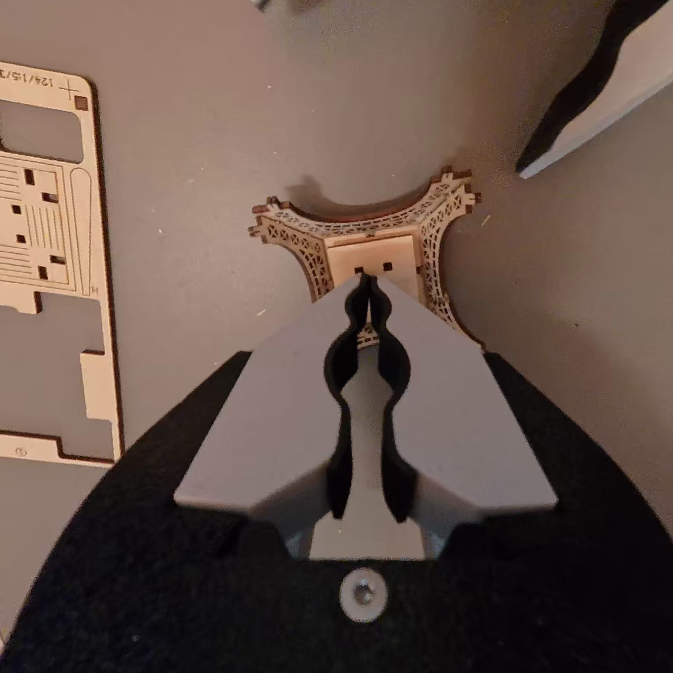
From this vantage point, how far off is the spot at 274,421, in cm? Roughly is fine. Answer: 8
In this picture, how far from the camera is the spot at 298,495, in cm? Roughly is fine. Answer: 7
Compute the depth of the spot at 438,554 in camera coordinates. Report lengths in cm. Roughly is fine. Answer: 8
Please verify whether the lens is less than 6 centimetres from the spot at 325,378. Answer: no
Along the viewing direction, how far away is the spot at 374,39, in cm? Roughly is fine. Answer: 13
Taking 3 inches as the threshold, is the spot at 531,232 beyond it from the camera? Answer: yes
